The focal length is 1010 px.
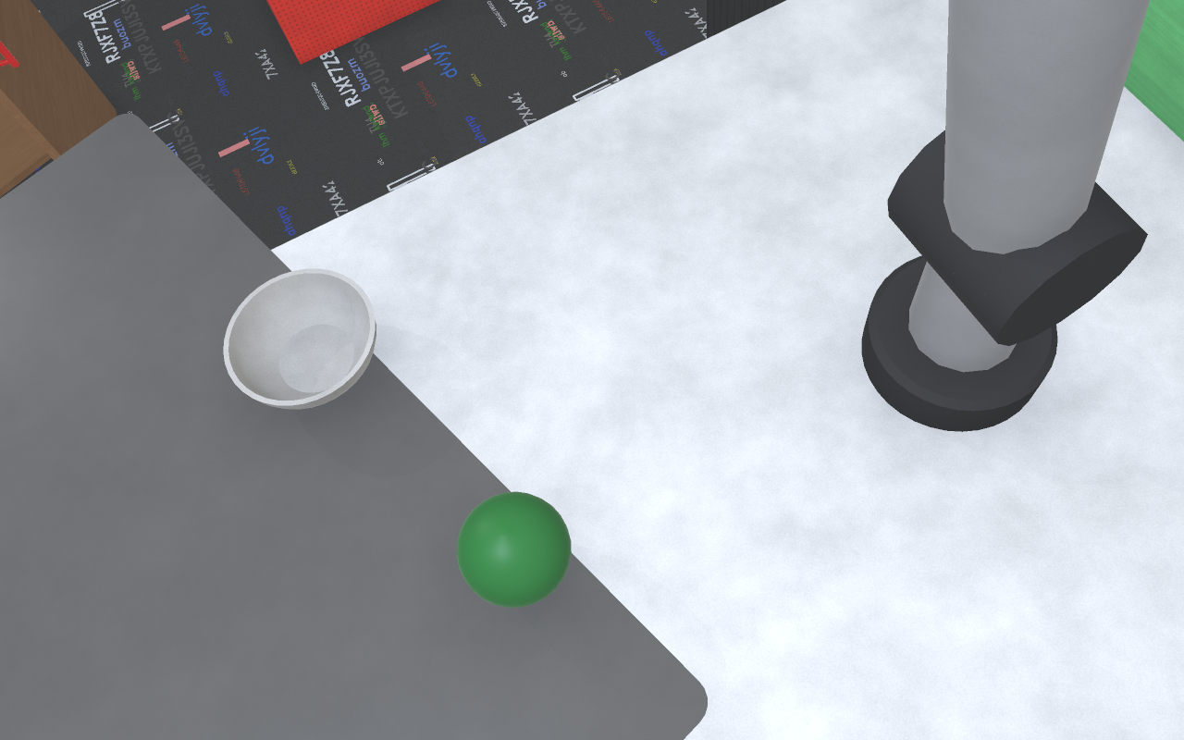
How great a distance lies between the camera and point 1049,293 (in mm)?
413

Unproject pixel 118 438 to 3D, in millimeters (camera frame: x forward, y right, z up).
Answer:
(583, -274, -40)

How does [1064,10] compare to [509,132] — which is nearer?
[1064,10]

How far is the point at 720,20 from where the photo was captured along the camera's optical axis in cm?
176.4

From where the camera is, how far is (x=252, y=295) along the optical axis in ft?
1.896

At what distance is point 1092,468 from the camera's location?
1.697 feet

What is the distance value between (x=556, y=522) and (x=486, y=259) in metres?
0.193

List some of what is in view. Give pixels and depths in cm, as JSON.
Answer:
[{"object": "bowl", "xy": [301, 339], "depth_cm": 59.5}]

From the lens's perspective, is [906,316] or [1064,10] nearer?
[1064,10]

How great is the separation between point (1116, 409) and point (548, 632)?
0.319m

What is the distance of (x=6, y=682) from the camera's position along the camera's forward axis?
0.526m

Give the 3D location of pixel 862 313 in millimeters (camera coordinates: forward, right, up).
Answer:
(570, 153, 32)

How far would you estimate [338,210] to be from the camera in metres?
1.817

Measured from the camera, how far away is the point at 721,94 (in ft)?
2.132

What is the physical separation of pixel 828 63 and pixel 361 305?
1.106 feet

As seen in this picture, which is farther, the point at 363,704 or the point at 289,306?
the point at 289,306

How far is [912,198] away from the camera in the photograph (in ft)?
1.438

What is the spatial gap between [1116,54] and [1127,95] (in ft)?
1.236
